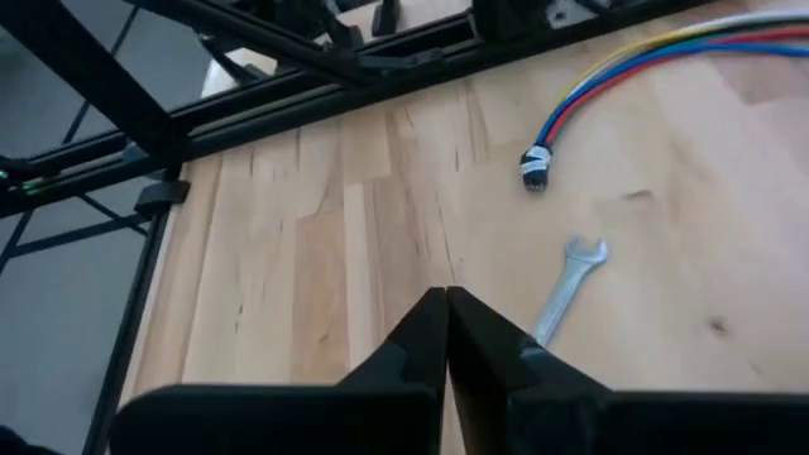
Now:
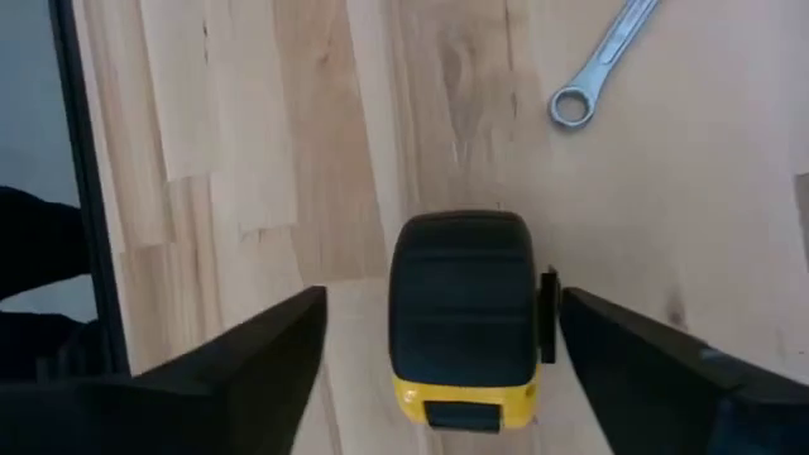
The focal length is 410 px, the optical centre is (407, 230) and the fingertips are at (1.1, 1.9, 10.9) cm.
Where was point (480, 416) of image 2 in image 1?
out of view
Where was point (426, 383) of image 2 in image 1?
out of view
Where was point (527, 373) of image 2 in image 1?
out of view
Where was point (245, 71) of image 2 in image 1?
[263, 341]
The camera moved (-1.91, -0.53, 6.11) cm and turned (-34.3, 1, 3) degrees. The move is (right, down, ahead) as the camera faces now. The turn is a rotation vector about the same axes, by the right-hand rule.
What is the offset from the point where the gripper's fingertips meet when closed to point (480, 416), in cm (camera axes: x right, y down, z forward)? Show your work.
Match in image 1: out of view, so can't triangulate
Depth by eye ≈ 13.3 cm
Right of the camera = (x - centre x) × depth / focal length = (480 - 407) × 13.3 / 410 = 2.4 cm
Down from the camera = (y - centre y) × depth / focal length = (416 - 230) × 13.3 / 410 = 6.0 cm
Offset = (right, down, depth) - fingertips = (2.4, 6.0, 13.3) - (1.1, 1.9, 10.9) = (1.3, 4.1, 2.4) cm
Between the fingers? no
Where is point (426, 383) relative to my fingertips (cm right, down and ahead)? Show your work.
Match in image 1: out of view, so can't triangulate
Depth by eye ≈ 12.8 cm
Right of the camera = (x - centre x) × depth / focal length = (426 - 407) × 12.8 / 410 = 0.6 cm
Down from the camera = (y - centre y) × depth / focal length = (383 - 230) × 12.8 / 410 = 4.8 cm
Offset = (right, down, depth) - fingertips = (0.6, 4.8, 12.8) - (1.1, 1.9, 10.9) = (-0.5, 2.9, 1.9) cm
Between the fingers? no
